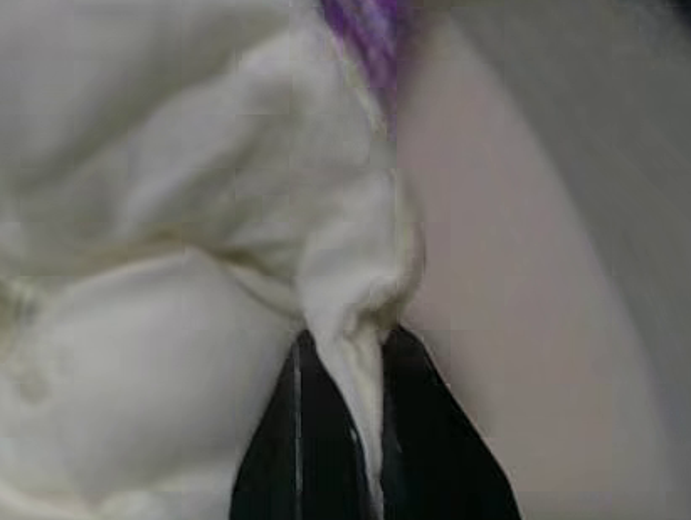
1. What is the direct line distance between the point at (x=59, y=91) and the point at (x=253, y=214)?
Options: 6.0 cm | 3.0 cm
3.0 cm
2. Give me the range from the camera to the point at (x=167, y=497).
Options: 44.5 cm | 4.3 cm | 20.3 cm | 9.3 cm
9.3 cm
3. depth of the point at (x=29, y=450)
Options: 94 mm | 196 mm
94 mm
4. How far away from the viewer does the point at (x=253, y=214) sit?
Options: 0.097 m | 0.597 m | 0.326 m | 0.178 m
0.097 m
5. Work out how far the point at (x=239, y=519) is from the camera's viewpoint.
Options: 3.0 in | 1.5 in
3.0 in
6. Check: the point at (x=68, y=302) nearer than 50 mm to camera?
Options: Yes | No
No
